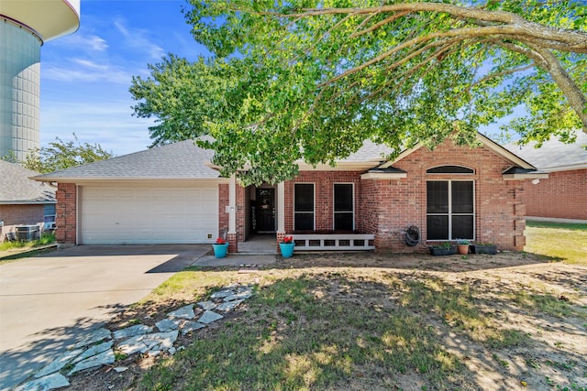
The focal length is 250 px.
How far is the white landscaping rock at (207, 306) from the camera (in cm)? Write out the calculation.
Edge pixels: (199, 306), (216, 304)
True size ≈ 32.4 cm
Size in the image = √((216 - 199)² + (306 - 304)²) = 17 px
Distance = focal length · true size / size in the image = 250 · 32.4 / 17 = 476.5 cm
